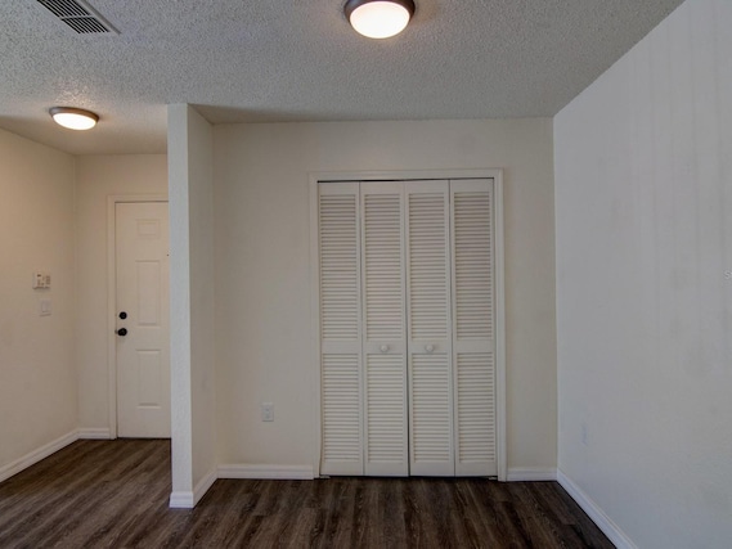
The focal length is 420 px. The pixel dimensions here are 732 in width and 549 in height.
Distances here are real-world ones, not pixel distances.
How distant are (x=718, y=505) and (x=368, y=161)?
2.52 m

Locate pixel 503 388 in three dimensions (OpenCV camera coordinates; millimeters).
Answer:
(948, 790, 2882)

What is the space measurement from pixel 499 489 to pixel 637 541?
0.87 meters

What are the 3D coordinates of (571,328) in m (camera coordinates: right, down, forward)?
(1.31, 0.35, 2.67)

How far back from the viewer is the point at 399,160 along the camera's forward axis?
9.67ft

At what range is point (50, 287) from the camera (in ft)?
11.2

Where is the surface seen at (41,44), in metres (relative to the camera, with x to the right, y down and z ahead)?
(-1.50, -1.07, 1.91)

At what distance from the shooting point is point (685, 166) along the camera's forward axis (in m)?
1.71

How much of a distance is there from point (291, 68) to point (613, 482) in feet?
9.11

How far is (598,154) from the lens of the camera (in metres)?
2.35

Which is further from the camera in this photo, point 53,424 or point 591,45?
point 53,424

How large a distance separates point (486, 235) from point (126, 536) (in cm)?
283

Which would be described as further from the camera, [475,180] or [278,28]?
[475,180]

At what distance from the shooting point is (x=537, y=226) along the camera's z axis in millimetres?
2908

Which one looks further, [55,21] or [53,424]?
[53,424]

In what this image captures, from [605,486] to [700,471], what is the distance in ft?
2.56

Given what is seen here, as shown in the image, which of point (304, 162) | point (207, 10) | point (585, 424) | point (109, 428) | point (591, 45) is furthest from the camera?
point (109, 428)

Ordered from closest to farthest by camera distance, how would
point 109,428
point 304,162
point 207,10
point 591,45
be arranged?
point 207,10, point 591,45, point 304,162, point 109,428

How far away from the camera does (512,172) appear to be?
2.92 metres

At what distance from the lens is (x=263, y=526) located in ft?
7.75

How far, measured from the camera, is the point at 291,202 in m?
2.96

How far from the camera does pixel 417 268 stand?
294 cm

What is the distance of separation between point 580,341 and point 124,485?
3.16 m
